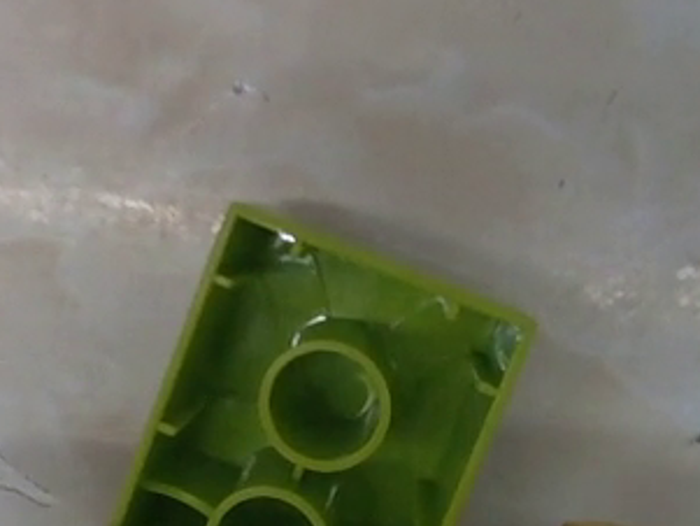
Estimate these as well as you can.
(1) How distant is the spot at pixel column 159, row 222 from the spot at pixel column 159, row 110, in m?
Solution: Just about 0.014 metres.
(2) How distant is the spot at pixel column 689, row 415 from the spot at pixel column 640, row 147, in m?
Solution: Just about 0.031 metres.
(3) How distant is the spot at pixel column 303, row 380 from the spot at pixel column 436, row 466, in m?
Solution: Just about 0.019 metres.
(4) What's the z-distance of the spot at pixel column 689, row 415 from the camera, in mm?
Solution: Looks like 110 millimetres.
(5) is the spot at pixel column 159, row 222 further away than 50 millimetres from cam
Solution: yes
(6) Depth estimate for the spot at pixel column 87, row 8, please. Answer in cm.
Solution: Approximately 11.2 centimetres.
